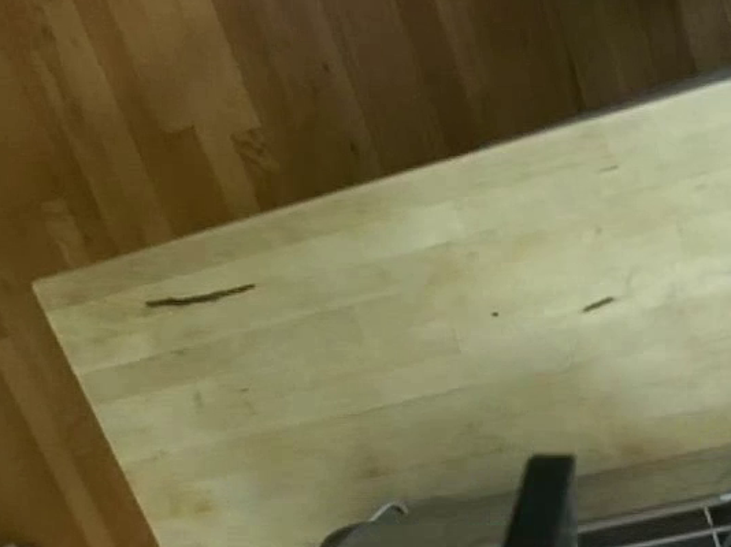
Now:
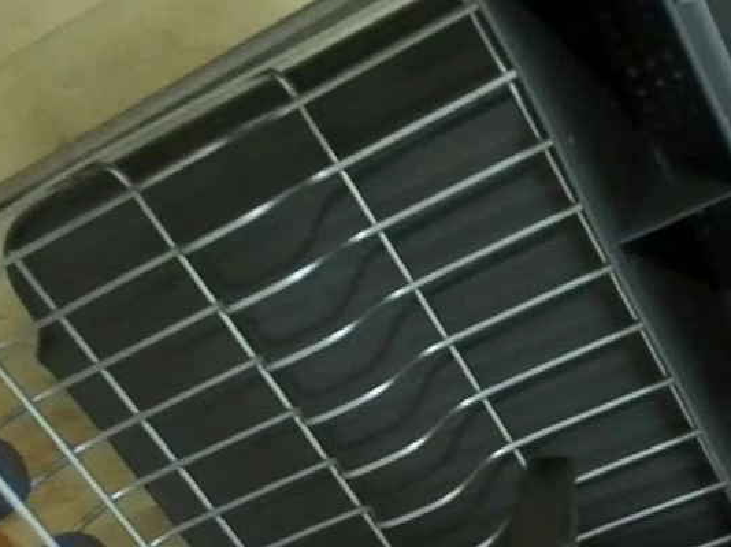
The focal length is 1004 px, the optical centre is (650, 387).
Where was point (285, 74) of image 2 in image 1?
hidden
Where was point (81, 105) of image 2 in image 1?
[394, 452]
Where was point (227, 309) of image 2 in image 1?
out of view
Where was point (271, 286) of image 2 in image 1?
out of view
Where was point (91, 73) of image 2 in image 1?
[408, 434]
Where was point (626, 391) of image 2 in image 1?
out of view
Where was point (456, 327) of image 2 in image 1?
out of view
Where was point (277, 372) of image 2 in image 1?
out of view
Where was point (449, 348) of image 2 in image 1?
out of view
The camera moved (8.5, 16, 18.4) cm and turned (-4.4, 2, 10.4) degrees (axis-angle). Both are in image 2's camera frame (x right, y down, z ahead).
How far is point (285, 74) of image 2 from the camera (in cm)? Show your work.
Same point in image 1: hidden, so can't triangulate
Estimated depth: about 41.7 cm
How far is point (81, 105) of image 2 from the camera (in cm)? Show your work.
Same point in image 1: (394, 452)
Lens distortion: small
With the camera's turn undone = (394, 452) rotated by (4.4, -2, -10.4) degrees = (367, 424)
Shift in y = 424 - 105 = 319 px
Pixels from centre = 424 - 387 = 37 px
Depth = (focal length * move down - pixels from centre * move ahead) / shift = (1004 * 16 - 37 * 18.4) / 319 = (16064 - 680.8) / 319 = 15383.2 / 319 = 48.2 cm
